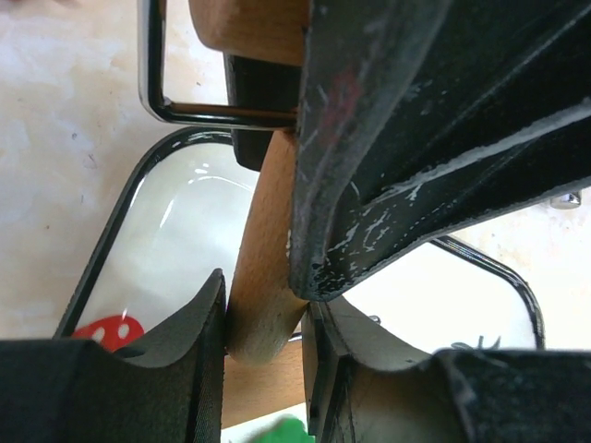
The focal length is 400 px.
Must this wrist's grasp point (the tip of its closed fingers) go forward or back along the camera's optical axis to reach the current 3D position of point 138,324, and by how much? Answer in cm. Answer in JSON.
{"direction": "forward", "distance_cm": 2.6}

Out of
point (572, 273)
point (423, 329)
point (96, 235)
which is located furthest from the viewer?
point (572, 273)

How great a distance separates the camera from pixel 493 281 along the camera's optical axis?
0.888ft

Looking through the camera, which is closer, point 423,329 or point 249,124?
point 249,124

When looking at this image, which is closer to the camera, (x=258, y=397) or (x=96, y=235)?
(x=258, y=397)

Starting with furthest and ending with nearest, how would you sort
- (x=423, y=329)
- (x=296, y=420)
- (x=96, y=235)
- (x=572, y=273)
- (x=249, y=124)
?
(x=572, y=273) → (x=423, y=329) → (x=296, y=420) → (x=96, y=235) → (x=249, y=124)

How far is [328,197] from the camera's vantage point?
62 mm

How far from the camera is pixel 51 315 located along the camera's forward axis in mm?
161

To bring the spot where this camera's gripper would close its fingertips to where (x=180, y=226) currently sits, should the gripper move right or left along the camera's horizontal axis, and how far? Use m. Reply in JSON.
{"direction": "left", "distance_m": 0.046}

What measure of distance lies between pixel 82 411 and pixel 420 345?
23.5 cm

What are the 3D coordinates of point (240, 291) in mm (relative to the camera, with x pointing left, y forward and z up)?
(15, 110, -19)

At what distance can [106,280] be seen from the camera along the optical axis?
0.172m

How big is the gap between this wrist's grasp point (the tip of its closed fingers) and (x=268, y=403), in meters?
0.053

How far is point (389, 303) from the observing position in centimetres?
23.3

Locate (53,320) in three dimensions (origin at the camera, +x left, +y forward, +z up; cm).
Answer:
(10.2, 16.1, -4.2)

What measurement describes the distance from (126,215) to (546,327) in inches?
11.32

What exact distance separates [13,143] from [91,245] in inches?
2.16

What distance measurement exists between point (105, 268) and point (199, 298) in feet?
0.285

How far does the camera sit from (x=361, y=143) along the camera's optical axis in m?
0.053

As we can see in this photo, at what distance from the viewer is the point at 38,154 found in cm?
16.7

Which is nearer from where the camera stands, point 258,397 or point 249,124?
point 249,124

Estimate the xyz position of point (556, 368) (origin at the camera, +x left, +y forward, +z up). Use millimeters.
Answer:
(-22, 35, -12)

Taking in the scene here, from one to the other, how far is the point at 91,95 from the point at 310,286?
0.153 metres

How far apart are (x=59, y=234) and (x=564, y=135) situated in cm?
17.8

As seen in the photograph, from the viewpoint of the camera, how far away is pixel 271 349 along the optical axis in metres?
0.124

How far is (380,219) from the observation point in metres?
0.071

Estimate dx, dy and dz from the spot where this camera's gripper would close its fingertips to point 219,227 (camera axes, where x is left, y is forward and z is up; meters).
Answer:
(0.029, 0.047, 0.016)
